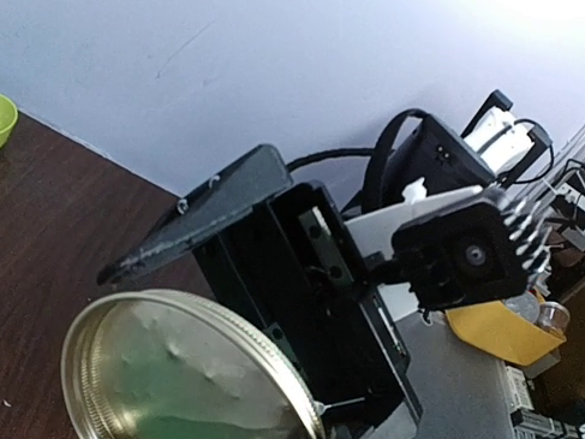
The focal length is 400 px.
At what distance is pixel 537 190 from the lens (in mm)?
598

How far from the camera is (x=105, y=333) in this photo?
11.3 centimetres

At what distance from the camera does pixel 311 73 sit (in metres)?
0.558

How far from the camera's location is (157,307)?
4.02 inches

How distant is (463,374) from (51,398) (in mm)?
643

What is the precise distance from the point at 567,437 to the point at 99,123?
111.2 cm

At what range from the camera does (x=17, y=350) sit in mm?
321

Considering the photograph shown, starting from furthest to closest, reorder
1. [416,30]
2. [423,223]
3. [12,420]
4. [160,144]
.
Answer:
[160,144]
[416,30]
[12,420]
[423,223]

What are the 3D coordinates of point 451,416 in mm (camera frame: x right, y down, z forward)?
(250, 313, 557)

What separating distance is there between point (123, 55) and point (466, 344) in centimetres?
80.3

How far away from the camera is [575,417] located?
1.719 meters

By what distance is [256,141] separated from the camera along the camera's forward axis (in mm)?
626

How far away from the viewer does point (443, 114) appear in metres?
0.569

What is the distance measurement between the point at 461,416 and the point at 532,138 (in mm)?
450

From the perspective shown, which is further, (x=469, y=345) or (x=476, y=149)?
(x=469, y=345)

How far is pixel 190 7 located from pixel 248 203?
490 mm

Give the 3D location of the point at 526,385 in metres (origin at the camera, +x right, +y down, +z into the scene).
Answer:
(0.499, 0.353, 0.715)

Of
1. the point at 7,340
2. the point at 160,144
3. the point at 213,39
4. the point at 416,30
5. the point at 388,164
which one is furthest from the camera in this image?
the point at 160,144

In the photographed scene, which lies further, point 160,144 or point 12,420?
point 160,144

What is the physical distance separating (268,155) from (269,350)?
0.289ft

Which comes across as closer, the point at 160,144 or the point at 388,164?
the point at 388,164

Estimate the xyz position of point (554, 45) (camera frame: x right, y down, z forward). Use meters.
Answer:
(0.388, -0.267, 0.482)

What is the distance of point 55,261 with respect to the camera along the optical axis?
1.363ft
